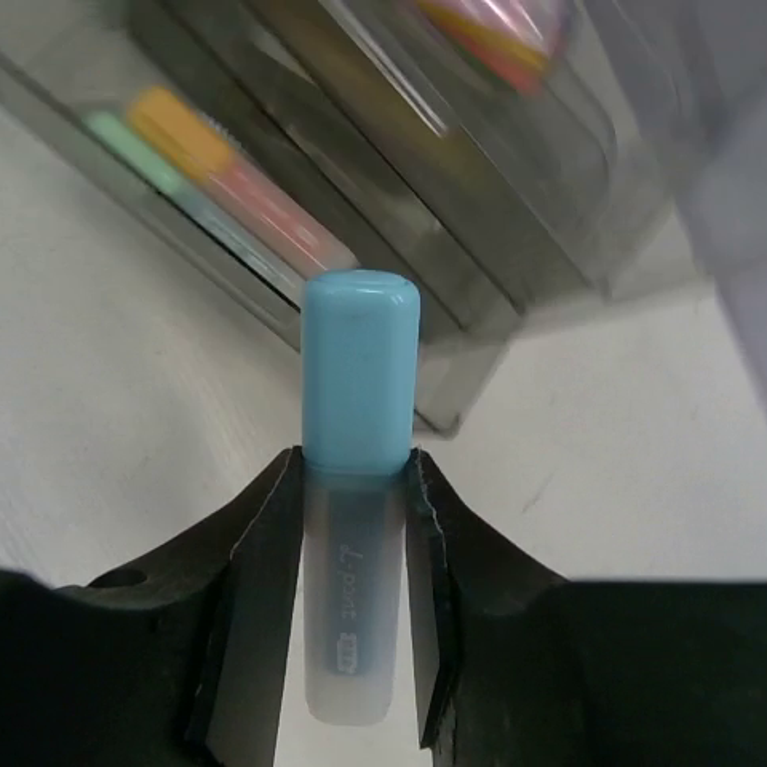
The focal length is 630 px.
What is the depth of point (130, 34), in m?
0.330
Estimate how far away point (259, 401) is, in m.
0.343
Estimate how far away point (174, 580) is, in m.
0.072
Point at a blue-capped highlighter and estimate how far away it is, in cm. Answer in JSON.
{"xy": [361, 315], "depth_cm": 11.9}
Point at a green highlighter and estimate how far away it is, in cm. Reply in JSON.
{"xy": [103, 123], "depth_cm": 25.0}
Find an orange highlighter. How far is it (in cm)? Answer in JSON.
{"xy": [170, 127], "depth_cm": 26.2}
